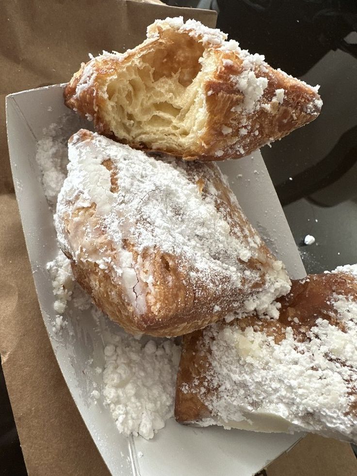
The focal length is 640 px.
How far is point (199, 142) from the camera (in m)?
0.257
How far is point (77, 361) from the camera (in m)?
0.271
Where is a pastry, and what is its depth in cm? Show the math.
Location: (190, 94)
Edge pixels: (68, 85), (320, 106)
Size in the image = sqrt((320 - 68)**2 + (106 - 85)**2) = 253 px
Physical size ~ 10.3 cm
Depth = focal length * physical size / size in the image = 640 * 10.3 / 253 = 26.1 cm
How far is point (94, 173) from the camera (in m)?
0.250
